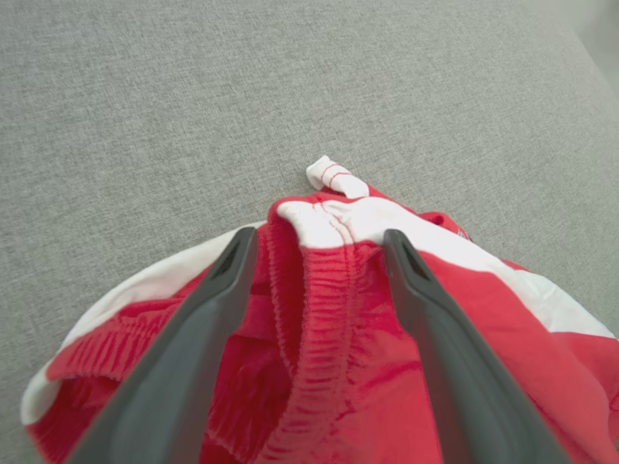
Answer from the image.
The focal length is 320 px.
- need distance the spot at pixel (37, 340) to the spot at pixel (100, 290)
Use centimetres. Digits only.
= 2.7
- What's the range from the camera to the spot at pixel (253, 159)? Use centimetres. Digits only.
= 15.8
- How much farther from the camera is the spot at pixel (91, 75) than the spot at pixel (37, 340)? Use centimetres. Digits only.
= 3.0
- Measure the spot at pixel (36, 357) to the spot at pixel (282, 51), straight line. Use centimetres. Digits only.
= 18.9
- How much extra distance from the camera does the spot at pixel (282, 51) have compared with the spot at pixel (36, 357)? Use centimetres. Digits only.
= 7.2
